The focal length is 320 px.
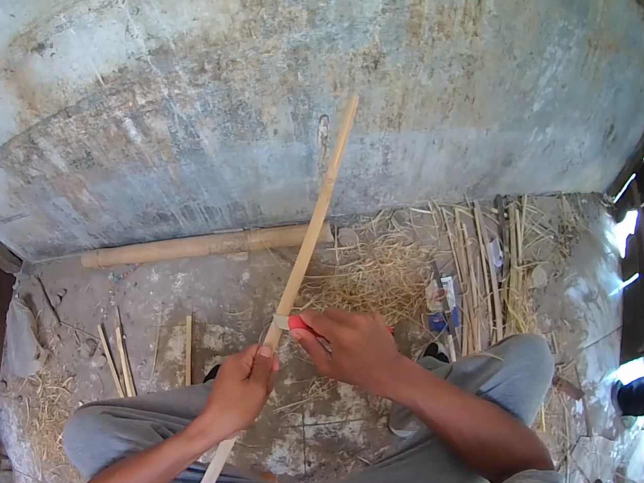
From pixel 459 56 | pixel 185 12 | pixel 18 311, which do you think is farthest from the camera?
pixel 18 311

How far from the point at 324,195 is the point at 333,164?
5.9cm

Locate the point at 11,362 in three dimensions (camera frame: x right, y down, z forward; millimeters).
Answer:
(-1079, 439, 642)

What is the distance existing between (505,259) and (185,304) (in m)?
1.007

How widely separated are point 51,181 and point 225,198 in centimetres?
50.3

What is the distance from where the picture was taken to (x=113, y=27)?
14.28 inches

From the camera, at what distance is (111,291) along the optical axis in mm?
850

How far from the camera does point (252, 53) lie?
499 mm

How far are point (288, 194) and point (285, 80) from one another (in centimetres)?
35.7

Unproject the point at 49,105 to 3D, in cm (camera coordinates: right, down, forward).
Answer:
(-54.8, -30.8, 42.9)

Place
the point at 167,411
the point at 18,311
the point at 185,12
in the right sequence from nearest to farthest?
1. the point at 185,12
2. the point at 167,411
3. the point at 18,311

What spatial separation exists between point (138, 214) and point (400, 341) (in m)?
0.829

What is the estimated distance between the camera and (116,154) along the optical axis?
0.607 metres

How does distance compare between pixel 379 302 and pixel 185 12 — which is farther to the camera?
pixel 379 302

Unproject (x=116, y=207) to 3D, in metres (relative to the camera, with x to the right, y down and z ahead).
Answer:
(-0.584, -0.105, 0.763)

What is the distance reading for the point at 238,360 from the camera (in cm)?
32.7

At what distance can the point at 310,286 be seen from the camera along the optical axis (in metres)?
0.870

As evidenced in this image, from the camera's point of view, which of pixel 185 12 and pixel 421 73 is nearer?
pixel 185 12

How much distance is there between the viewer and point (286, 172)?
791 millimetres

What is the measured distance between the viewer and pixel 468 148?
0.799m

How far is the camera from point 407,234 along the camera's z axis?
0.955 meters

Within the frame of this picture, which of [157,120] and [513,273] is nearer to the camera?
[157,120]

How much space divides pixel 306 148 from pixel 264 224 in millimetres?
322
